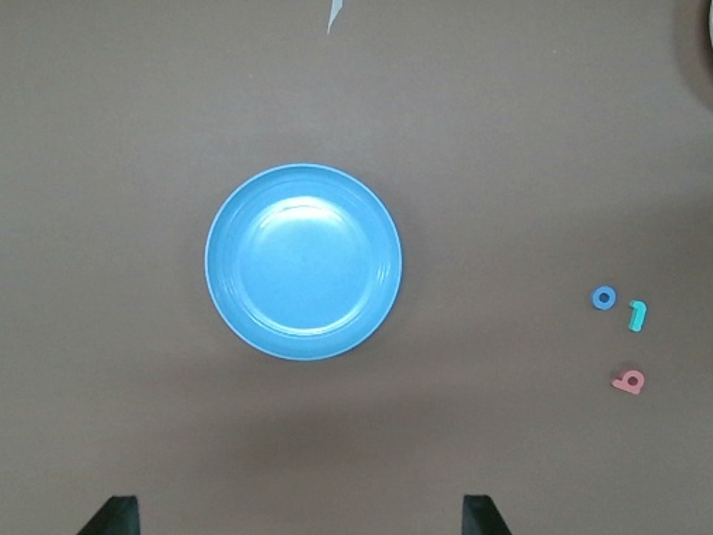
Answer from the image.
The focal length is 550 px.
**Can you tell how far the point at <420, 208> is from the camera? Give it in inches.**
It's roughly 22.7 inches from the lens.

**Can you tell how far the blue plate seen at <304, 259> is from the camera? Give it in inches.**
It's roughly 22.4 inches from the lens.

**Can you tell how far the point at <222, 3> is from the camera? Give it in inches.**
It's roughly 21.7 inches from the lens.

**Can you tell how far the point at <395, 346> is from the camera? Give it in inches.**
It's roughly 23.0 inches from the lens.

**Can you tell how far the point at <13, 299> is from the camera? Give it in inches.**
It's roughly 22.0 inches from the lens.

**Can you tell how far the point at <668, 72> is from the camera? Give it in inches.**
It's roughly 23.0 inches from the lens.

